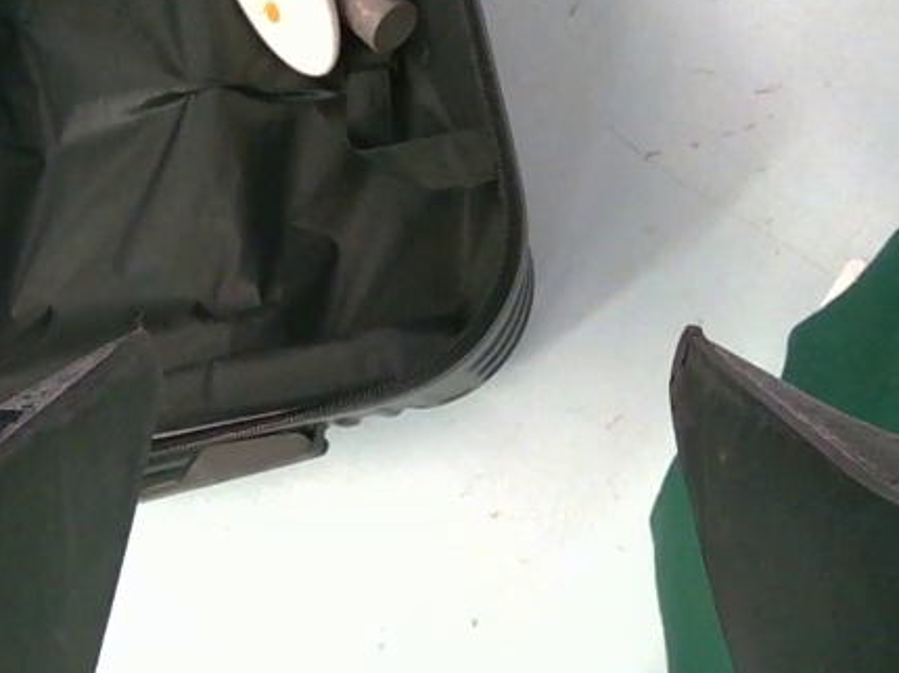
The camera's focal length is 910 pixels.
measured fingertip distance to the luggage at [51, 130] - 0.398 m
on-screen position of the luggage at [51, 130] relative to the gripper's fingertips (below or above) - above
